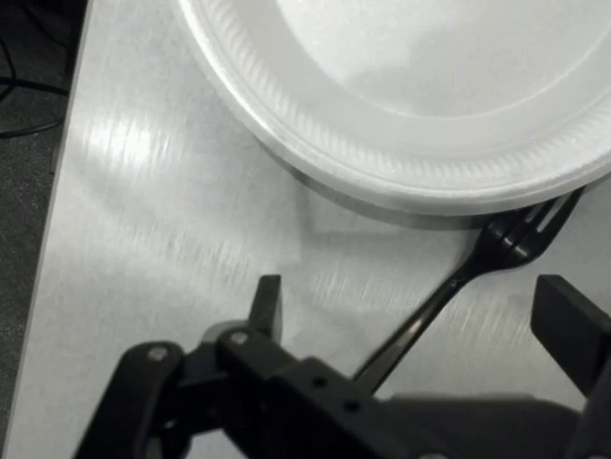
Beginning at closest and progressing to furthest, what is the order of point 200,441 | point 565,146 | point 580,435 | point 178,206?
point 580,435, point 565,146, point 178,206, point 200,441

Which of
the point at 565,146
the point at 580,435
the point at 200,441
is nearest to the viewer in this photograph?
the point at 580,435

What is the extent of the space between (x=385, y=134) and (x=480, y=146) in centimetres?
4.0

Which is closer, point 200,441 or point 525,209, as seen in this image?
point 525,209

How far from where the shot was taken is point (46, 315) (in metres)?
0.219

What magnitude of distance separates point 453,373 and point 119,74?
0.204 meters

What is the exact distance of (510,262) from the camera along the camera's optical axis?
21.0 cm

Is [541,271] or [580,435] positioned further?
[541,271]

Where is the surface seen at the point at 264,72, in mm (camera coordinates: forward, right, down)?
(185, -16, -62)

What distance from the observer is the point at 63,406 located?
23.0cm

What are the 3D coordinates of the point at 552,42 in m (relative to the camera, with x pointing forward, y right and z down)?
(0.190, 0.102, -0.077)

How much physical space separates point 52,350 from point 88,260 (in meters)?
0.049

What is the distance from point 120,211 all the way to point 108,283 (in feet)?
0.113

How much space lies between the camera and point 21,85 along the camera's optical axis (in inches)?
36.18

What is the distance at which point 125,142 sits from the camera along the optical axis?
0.662ft

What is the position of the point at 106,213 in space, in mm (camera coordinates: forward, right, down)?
(209, -88, -7)

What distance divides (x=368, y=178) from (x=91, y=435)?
130 mm

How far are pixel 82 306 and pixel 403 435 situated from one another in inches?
7.34

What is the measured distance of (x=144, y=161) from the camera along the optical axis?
0.668 ft

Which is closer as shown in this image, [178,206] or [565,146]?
[565,146]

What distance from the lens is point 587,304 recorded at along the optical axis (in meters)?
0.131

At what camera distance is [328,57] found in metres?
0.192

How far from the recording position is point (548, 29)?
0.189 m
